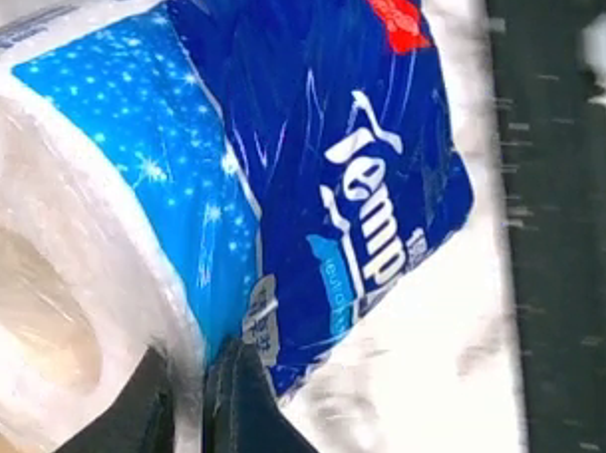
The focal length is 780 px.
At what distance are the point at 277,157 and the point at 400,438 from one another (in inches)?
11.13

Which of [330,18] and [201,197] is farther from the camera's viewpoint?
[330,18]

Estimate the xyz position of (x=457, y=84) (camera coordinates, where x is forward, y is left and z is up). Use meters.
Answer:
(0.365, -0.070, 0.064)

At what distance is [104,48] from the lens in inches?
5.14

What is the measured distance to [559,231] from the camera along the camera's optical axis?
0.390 meters

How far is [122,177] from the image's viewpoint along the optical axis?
0.123 meters

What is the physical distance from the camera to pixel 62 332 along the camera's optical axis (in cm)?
15.2

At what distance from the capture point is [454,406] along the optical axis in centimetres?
40.0

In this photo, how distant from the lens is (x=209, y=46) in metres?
0.142

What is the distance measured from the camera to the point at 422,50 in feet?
0.605

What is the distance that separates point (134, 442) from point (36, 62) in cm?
6.6

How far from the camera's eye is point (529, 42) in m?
0.366

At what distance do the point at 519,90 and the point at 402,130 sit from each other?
0.212 meters

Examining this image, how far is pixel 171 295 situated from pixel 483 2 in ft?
0.906

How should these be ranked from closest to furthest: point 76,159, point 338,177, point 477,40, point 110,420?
1. point 110,420
2. point 76,159
3. point 338,177
4. point 477,40

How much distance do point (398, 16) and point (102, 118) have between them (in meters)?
0.083

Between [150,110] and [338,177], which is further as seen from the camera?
[338,177]

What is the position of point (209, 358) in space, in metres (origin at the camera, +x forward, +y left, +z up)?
(0.131, 0.016, -0.023)

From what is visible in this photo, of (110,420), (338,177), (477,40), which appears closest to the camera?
(110,420)

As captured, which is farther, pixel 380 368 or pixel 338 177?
pixel 380 368

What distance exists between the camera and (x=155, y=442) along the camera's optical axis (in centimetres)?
9.6

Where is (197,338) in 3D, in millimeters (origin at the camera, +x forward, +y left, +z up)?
(130, 18, -19)

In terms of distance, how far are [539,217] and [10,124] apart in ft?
1.014
